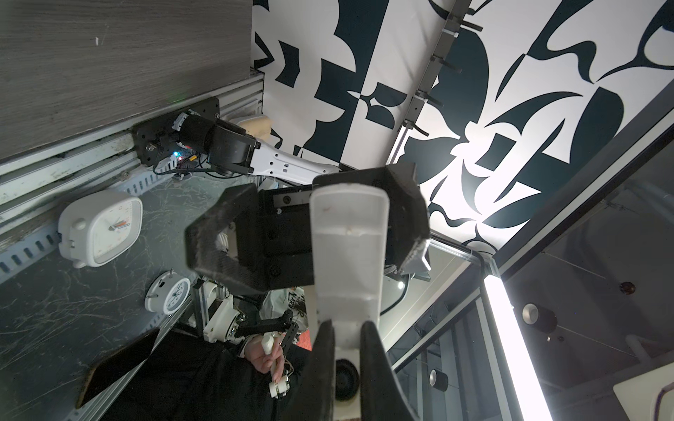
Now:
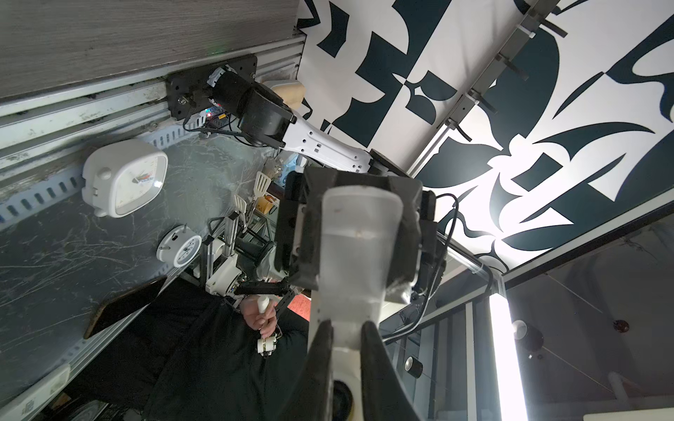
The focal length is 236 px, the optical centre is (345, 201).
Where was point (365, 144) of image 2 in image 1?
[337, 160]
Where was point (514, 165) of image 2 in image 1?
[474, 150]
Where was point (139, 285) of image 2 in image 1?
[130, 341]
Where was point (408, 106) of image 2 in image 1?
[367, 117]
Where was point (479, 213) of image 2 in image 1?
[456, 201]
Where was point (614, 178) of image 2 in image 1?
[563, 143]
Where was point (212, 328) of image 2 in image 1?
[216, 377]
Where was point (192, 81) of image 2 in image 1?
[157, 128]
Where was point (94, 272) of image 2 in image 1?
[80, 331]
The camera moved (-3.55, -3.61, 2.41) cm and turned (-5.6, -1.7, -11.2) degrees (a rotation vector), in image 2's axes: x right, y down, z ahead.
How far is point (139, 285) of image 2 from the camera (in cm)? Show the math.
Match in image 1: (130, 341)
Lens distortion: small, but non-square pixels can throw off triangulation
Depth by eye ≈ 54.3 cm
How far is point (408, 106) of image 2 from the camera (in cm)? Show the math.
Match in image 1: (367, 117)
Lens distortion: small, but non-square pixels can throw off triangulation
Depth by eye ≈ 63.8 cm
